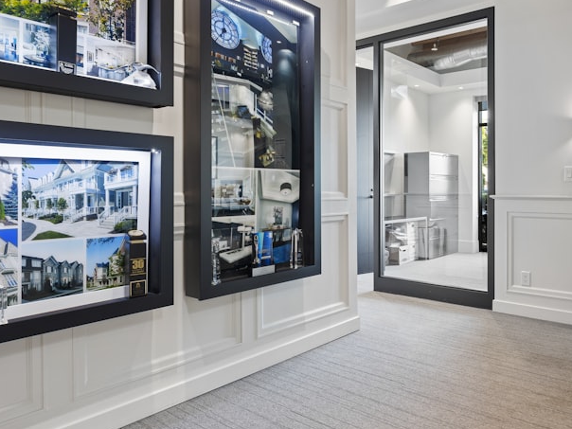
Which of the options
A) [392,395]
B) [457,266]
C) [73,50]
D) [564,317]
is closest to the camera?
[73,50]

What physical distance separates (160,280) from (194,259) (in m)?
0.21

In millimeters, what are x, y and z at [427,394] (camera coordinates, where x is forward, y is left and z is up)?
(2359, -722, -912)

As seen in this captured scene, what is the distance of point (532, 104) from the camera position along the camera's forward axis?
3.64 meters

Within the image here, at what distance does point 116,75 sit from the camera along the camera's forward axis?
7.09ft

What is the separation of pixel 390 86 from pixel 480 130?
1087 mm

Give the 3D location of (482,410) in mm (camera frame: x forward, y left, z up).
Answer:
(2151, -926, -923)

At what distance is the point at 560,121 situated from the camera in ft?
11.4

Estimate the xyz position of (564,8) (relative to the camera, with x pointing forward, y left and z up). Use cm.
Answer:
(342, -218, 162)

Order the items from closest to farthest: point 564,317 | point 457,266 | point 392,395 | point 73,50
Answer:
1. point 73,50
2. point 392,395
3. point 564,317
4. point 457,266

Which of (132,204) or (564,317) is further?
(564,317)

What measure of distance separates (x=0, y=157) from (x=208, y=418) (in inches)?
54.0

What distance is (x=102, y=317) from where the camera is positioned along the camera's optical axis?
6.87 ft

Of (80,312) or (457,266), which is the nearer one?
(80,312)

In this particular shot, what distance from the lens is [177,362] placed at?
8.03ft

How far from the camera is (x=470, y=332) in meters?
3.34

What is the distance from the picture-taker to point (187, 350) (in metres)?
2.49

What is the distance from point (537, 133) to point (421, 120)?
1.13m

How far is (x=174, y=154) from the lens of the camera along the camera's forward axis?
2.40m

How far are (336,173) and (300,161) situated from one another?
1.51ft

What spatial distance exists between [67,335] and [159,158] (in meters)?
0.82

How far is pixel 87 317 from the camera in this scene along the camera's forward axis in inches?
80.7

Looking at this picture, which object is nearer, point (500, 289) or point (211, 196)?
point (211, 196)
